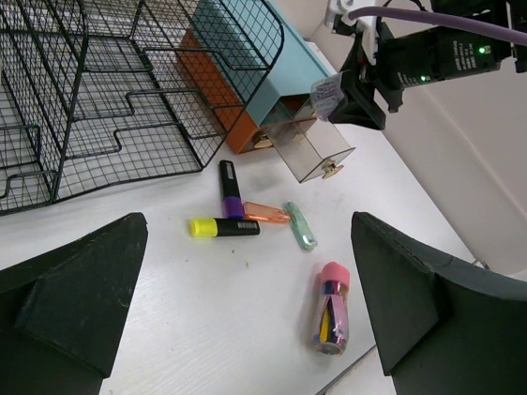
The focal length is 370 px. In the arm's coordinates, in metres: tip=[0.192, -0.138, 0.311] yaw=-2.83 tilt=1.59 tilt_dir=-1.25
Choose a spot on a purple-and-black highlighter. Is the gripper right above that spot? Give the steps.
Purple-and-black highlighter: pixel (230, 188)
Spot straight below the gripper: (107, 375)
Error right in the image: about 0.110 m
Error up in the image: about 0.265 m
Image right, in the arm's axes = (cos(yaw), sin(yaw)) = (cos(-2.83), sin(-2.83)) = (-0.952, -0.307)
Image up, in the arm's axes = (-sin(yaw), cos(yaw)) = (0.307, -0.952)
Move = error right * image right + error up * image up = 0.110 * (-0.952, -0.307) + 0.265 * (0.307, -0.952) = (-0.023, -0.286) m
Target = tip + move = (0.192, -0.138) + (-0.023, -0.286) = (0.169, -0.424) m
Length of the move = sqrt((-0.023)^2 + (-0.286)^2) = 0.287 m
Lined up (within 0.02 m)? 0.287 >= 0.02, so no
